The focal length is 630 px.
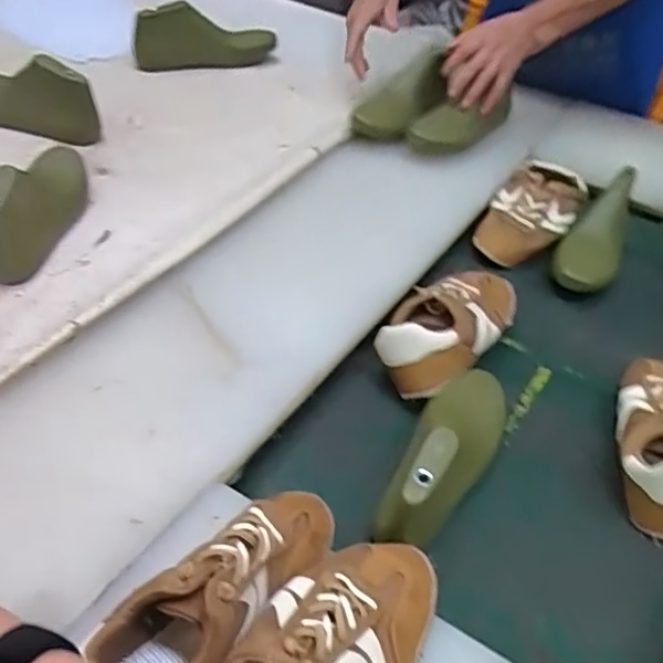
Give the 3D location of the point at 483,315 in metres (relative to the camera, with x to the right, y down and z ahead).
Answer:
(0.175, -0.007, 0.802)

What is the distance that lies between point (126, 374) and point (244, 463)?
0.520ft

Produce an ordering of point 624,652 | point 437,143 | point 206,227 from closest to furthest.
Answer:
point 624,652 → point 206,227 → point 437,143

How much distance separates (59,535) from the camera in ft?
1.61

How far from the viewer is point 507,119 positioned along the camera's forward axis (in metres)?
1.19

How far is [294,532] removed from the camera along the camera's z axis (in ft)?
1.58

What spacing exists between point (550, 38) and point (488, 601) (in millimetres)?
903

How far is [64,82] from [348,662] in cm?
85.3

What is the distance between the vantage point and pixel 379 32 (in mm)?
1185

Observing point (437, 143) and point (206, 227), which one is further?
point (437, 143)

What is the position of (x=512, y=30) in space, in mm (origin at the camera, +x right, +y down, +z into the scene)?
(253, -417, 1095)

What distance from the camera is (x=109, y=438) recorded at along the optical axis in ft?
1.86

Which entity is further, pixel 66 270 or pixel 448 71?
pixel 448 71

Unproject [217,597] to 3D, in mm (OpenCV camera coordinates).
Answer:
(-75, 173, 377)

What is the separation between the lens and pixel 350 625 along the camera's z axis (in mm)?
429

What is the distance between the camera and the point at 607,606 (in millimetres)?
580

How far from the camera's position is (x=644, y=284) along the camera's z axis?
0.99 m

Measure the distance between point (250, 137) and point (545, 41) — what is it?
1.592ft

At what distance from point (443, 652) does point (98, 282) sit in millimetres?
555

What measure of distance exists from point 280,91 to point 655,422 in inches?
32.70

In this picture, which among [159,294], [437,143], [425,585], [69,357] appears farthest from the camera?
[437,143]

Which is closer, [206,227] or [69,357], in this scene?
[69,357]

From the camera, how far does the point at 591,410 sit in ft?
2.47
